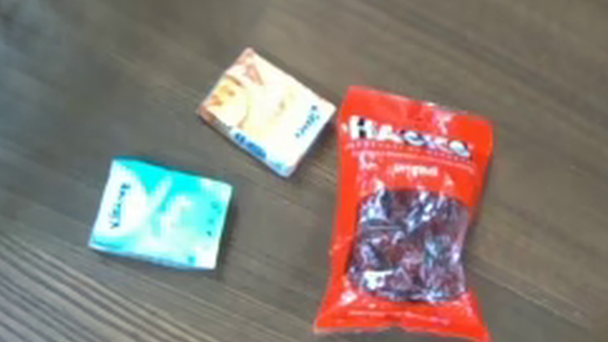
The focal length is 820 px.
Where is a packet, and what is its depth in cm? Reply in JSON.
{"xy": [413, 144], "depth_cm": 55.1}
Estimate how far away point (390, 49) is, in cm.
59.7
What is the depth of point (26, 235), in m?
0.48
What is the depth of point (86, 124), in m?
0.51
